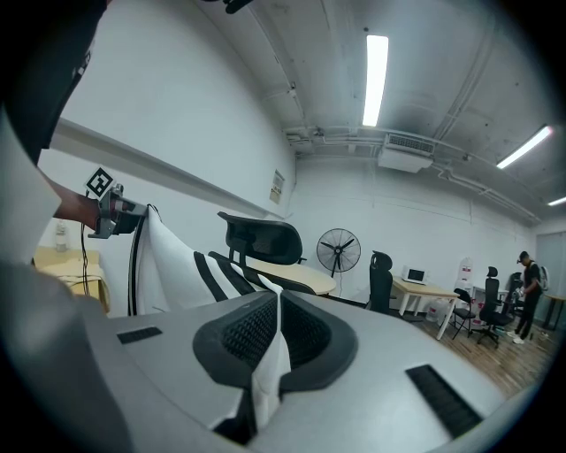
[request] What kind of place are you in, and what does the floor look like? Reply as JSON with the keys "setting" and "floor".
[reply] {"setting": "indoor office or workspace", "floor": "brown, wood-look"}
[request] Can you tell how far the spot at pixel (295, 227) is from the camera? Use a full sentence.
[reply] From where the picture was taken, the spot at pixel (295, 227) is about 295 centimeters away.
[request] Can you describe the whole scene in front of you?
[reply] My gripper is in the foreground, with white fabric with black stripes caught between its dark fingertips, and another gripper-like device at the left also seems to be holding it. Behind it is a white-walled room with desks, black office chairs, a round fan and ceiling lights. A person in dark clothes with a backpack stands on the far right.
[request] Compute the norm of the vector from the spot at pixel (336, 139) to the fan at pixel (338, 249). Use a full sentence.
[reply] Measured in 3D, the distance from the spot at pixel (336, 139) to the fan at pixel (338, 249) is 215 centimeters.
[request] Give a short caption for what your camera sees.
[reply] Gripper holding fabric in an office
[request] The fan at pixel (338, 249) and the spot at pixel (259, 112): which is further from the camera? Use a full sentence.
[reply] Of the two, the fan at pixel (338, 249) and the spot at pixel (259, 112), the farther is the fan at pixel (338, 249).
